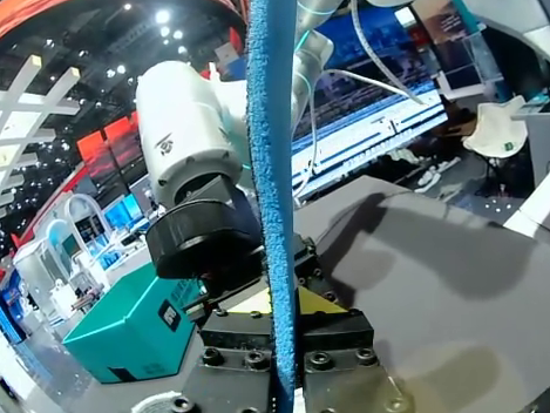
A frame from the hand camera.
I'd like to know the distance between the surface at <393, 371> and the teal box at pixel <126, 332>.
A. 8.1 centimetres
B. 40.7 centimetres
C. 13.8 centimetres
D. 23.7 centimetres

B

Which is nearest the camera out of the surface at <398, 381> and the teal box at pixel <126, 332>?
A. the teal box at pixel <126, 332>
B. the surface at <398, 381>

B

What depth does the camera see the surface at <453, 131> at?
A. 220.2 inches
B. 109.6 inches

B

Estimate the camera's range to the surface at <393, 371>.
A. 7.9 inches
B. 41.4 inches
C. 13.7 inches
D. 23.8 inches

A

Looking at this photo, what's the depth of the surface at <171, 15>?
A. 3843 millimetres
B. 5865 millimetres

A

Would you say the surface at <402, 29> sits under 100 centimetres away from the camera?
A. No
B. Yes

A

